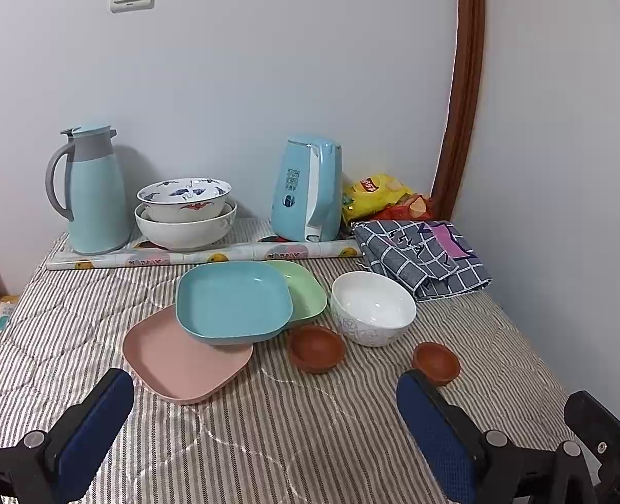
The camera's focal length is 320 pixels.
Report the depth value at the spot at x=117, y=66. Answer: Roughly 47.0 centimeters.
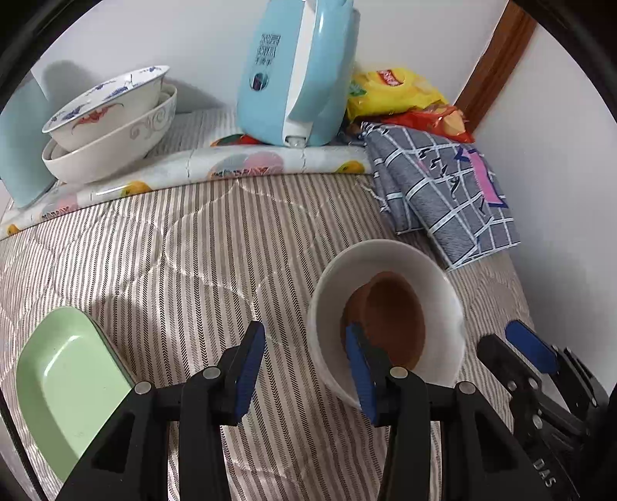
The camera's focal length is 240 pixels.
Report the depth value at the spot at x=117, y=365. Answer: Roughly 10.4 centimeters.
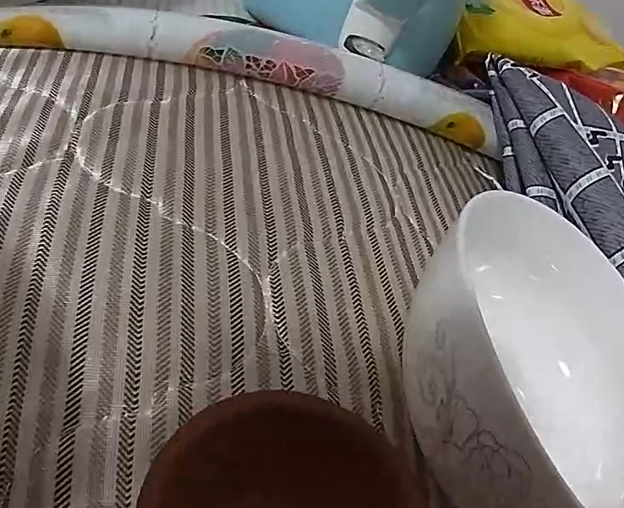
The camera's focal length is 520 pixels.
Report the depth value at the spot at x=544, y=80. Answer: Roughly 29.4 centimeters.
